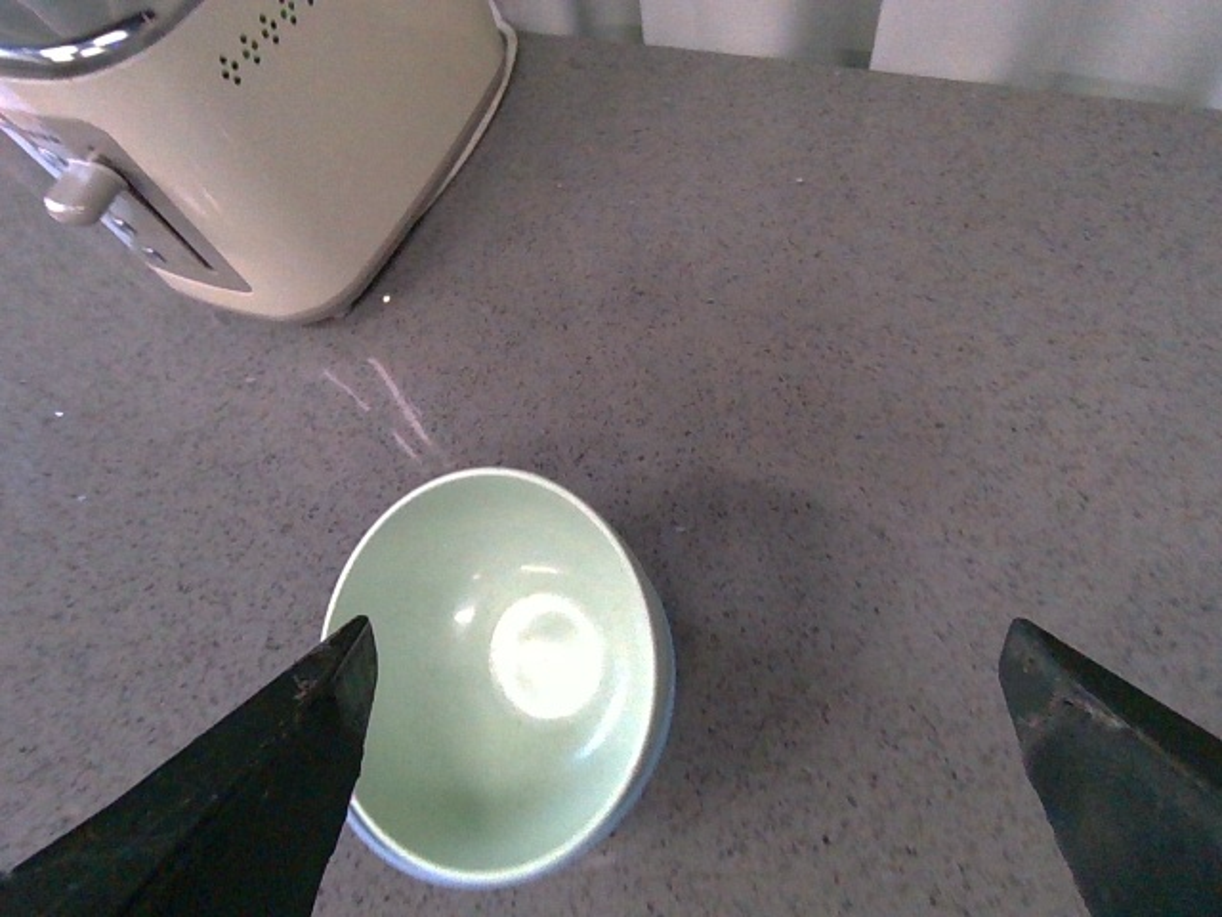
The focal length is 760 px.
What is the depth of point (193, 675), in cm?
35.6
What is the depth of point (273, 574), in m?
0.37
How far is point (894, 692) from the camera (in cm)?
29.5
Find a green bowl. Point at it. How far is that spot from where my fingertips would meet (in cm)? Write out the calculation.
Where the fingertips would meet: at (671, 638), depth ≈ 10.0 cm
Green bowl: at (520, 721), depth ≈ 30.7 cm
Forward = object depth - fingertip depth = 30.7 - 10.0 = 20.7 cm
Right of the fingertips ≈ -4.5 cm
Down from the fingertips ≈ 8.0 cm
Straight-line distance = sqrt(forward^2 + right^2 + down^2) = sqrt(20.7^2 + (-4.5)^2 + 8.0^2) = 22.6 cm
